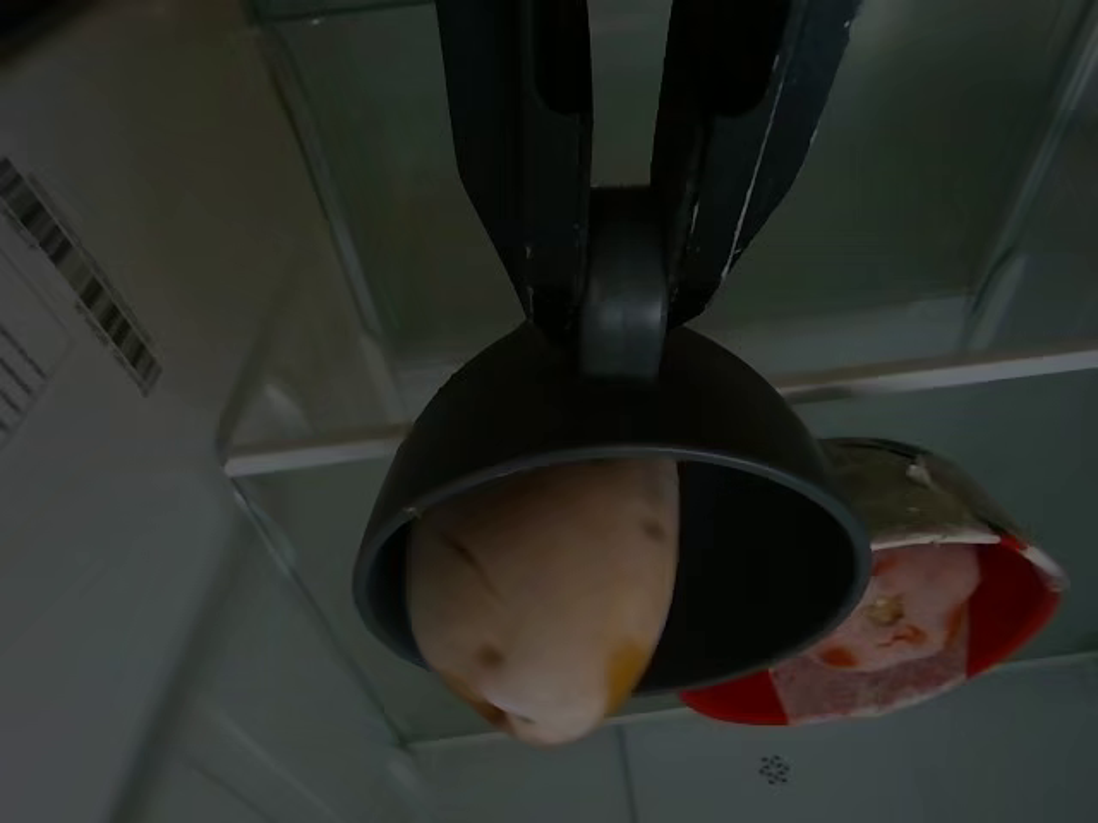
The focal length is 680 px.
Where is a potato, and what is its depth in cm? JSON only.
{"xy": [542, 573], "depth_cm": 10.1}
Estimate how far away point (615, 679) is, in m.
0.103
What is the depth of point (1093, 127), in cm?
37.1
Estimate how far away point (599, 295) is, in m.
0.077
